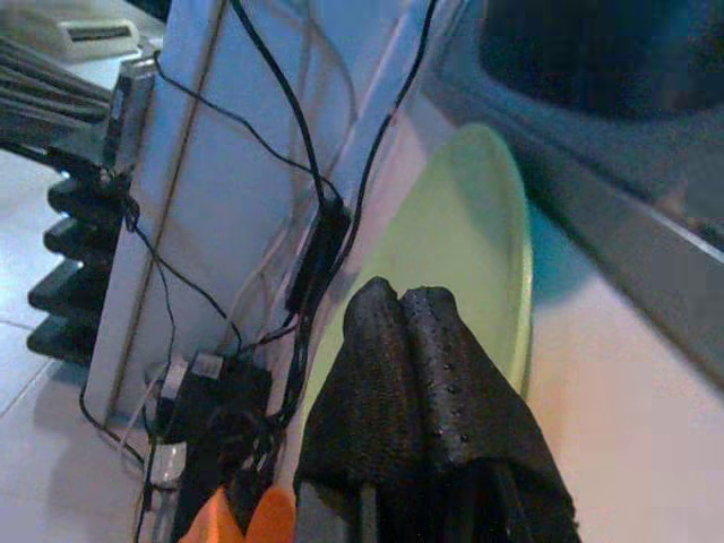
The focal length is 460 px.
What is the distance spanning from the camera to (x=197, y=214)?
536 millimetres

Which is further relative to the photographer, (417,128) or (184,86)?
(184,86)

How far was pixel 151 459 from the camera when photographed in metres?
0.56

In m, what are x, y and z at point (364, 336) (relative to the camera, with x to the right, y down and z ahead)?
(0.000, 0.010, 0.073)

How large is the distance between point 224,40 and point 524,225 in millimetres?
401

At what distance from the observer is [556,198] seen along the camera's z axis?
169 mm

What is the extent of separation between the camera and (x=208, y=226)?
1.793 feet

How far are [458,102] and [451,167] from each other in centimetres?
8.6

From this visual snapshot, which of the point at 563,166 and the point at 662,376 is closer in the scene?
the point at 662,376

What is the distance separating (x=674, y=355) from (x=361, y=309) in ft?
0.26

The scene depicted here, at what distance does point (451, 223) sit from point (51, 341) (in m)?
0.71

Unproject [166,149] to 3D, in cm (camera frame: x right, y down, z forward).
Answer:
(-21.9, -13.5, 49.2)

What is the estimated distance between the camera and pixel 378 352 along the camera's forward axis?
0.228 feet

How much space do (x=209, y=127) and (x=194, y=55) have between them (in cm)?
7.0

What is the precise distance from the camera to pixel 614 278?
129mm

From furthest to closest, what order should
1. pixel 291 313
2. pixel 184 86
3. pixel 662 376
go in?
pixel 291 313 > pixel 184 86 > pixel 662 376

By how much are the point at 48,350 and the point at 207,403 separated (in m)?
0.32

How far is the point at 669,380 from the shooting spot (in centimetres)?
10.5

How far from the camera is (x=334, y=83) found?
478 mm

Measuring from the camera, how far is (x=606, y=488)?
111 mm

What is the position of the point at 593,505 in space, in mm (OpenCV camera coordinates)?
(57, 58, 112)

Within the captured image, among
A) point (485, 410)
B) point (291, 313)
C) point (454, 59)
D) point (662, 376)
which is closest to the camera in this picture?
point (485, 410)

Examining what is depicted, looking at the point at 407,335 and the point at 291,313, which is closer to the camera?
the point at 407,335
